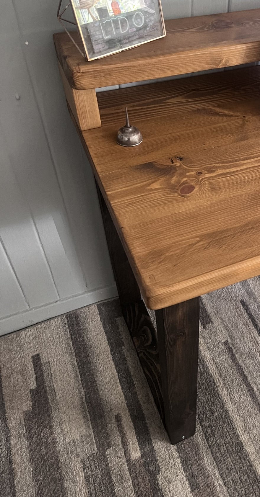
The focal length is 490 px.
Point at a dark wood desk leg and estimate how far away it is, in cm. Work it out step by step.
Pixel: (133, 308)
Endpoints: (96, 183), (163, 416)
Apparent span = √((163 − 96)² + (416 − 183)²) = 242 px
Real span ≈ 80.0 cm
Distance = focal length × real span / apparent span = 490 × 80.0 / 242 = 162.0 cm
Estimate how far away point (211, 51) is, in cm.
110.6
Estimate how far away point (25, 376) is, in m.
1.68
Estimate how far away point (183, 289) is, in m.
0.91
